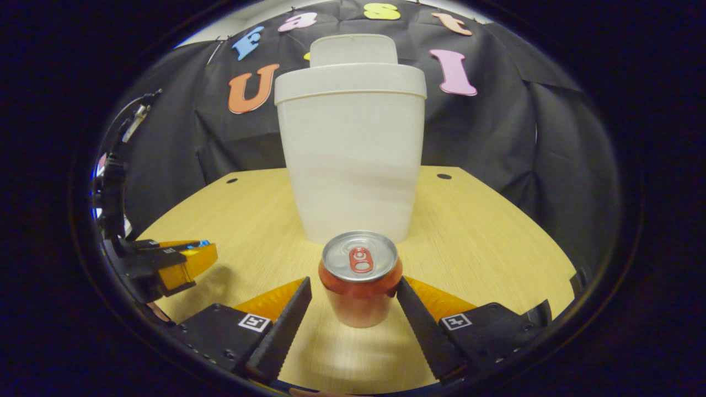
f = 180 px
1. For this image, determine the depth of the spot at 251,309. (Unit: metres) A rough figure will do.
0.08 m
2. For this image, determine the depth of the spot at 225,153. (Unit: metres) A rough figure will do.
0.74 m
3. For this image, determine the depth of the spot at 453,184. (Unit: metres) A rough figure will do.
0.50 m
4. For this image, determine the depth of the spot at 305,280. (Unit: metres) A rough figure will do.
0.14 m
